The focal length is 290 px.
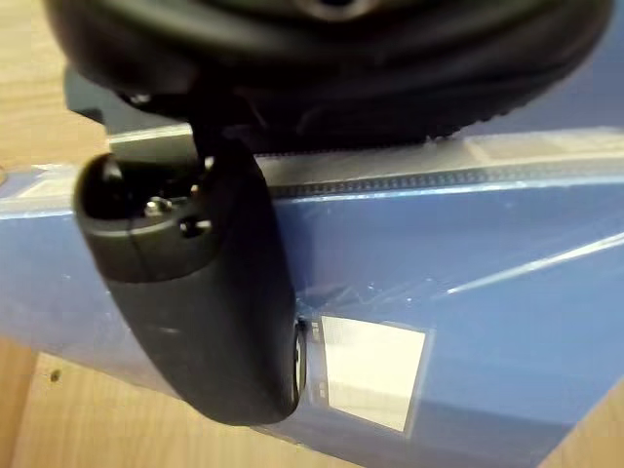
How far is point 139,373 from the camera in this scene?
0.568ft

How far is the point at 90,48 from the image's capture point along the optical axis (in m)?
0.04

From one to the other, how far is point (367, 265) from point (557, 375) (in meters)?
0.08

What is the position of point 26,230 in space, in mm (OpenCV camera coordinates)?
(-95, -2, 94)

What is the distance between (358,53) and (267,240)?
37 mm

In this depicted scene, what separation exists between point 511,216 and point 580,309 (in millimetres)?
37

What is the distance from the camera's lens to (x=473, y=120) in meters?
0.06

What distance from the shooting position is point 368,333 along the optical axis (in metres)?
0.09

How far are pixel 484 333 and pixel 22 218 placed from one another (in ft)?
0.48

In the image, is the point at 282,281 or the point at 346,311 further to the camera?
the point at 346,311

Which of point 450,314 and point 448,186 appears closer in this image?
point 448,186

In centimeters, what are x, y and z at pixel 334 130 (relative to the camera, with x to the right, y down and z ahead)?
(0.4, -2.3, 6.4)

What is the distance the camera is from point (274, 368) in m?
0.07

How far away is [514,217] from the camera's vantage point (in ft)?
0.20

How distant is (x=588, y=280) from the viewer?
6.7cm

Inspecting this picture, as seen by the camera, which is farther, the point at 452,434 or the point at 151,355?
the point at 452,434

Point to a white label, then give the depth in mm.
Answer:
(371, 371), 111 mm

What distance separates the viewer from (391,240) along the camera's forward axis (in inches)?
2.72
